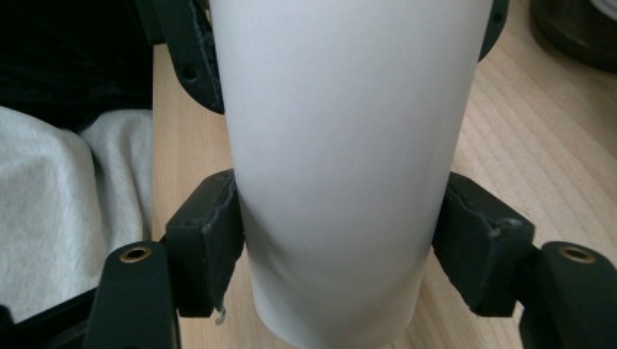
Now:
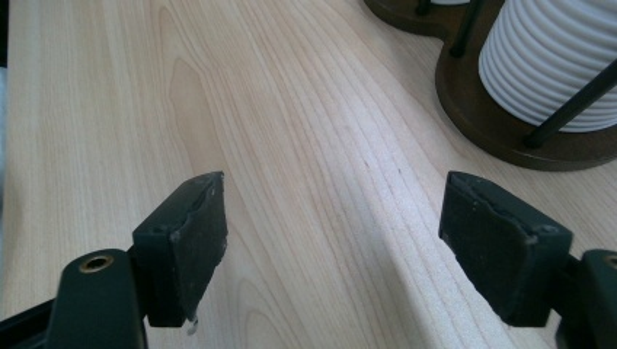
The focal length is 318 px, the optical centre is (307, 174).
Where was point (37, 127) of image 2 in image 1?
[178, 178]
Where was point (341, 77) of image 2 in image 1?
[513, 139]
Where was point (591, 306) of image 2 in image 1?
on the gripper
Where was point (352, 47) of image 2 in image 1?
[527, 97]
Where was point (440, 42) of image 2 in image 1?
out of view
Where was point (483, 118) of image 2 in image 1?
out of view
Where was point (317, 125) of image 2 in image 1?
hidden
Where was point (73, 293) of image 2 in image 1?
on the gripper
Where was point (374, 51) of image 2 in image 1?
[561, 103]
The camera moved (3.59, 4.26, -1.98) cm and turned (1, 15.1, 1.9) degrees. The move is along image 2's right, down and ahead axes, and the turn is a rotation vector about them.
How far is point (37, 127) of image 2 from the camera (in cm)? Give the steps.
Same point in image 1: (178, 178)
Lens distortion: small
Corrected for the turn = (178, 178) rotated by (-1, -15.1, -1.9) degrees = (66, 191)
Shift in y = 191 - 127 = 64 px
Pixels from centre = 191 - 174 = 17 px
Depth = (focal length × move down - pixels from centre × move ahead) / shift = (318 × 4.26 - 17 × (-1.98)) / 64 = (1354.68 - (-33.66)) / 64 = 1388.34 / 64 = 21.7 cm
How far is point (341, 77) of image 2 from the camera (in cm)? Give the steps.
Same point in image 1: (513, 139)
Lens distortion: small
Corrected for the turn = (513, 139) rotated by (-1, -15.1, -1.9) degrees = (408, 144)
Shift in x = 408 - 341 = 67 px
Pixels from centre = 408 - 307 = 101 px
Depth = (focal length × move right - pixels from centre × move ahead) / shift = (318 × 3.59 - 101 × (-1.98)) / 67 = (1141.62 - (-199.98)) / 67 = 1341.6 / 67 = 20.0 cm
